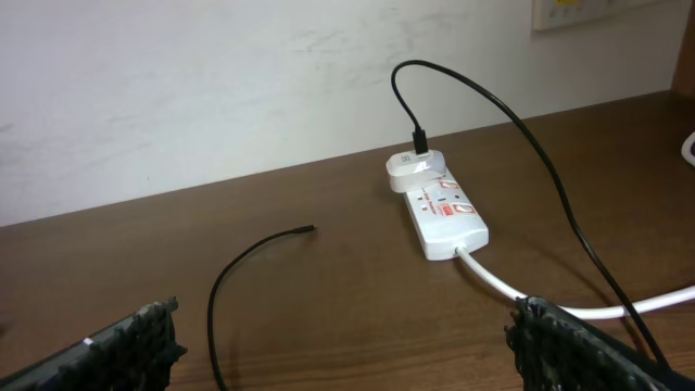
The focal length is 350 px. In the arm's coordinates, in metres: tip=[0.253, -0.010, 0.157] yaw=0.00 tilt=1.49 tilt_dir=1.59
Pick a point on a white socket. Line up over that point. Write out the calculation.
White socket: pixel (441, 206)
Spot straight below the gripper: below the picture
Gap right in the picture ≈ 0.074 m
Gap up in the picture ≈ 0.258 m
Picture right, in the arm's axes = (cos(yaw), sin(yaw)) = (cos(0.00), sin(0.00)) = (1.000, 0.000)
Picture up, in the arm's axes = (-sin(yaw), cos(yaw)) = (0.000, 1.000)
Move = gap right × picture right + gap up × picture up = 0.074 × (1.000, 0.000) + 0.258 × (0.000, 1.000) = (0.074, 0.258) m
Goal = tip + move = (0.253, -0.010) + (0.074, 0.258) = (0.327, 0.248) m
Length of the move = √(0.074² + 0.258²) = 0.268 m
Lined up already (within 0.02 m)? 0.268 ≥ 0.02, so no
